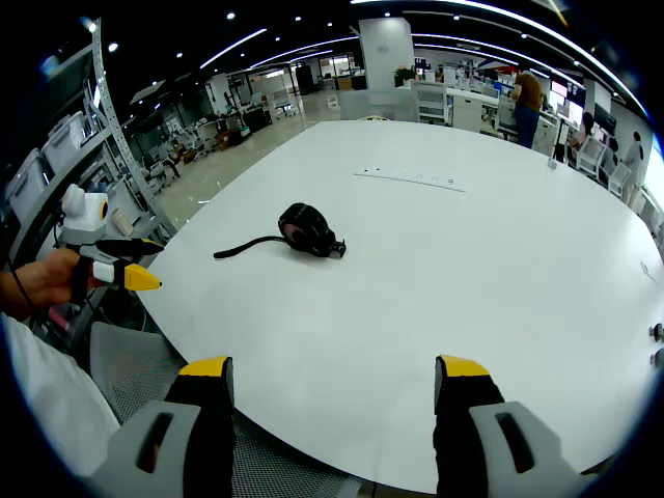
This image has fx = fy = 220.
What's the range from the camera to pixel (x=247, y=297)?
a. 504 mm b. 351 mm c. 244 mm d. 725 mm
b
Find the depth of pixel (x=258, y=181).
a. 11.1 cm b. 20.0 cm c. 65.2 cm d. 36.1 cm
c
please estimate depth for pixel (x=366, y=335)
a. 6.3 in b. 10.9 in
b
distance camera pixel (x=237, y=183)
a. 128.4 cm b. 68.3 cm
b
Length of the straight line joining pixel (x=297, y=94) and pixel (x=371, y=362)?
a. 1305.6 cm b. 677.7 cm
b
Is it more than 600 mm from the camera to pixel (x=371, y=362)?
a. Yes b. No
b
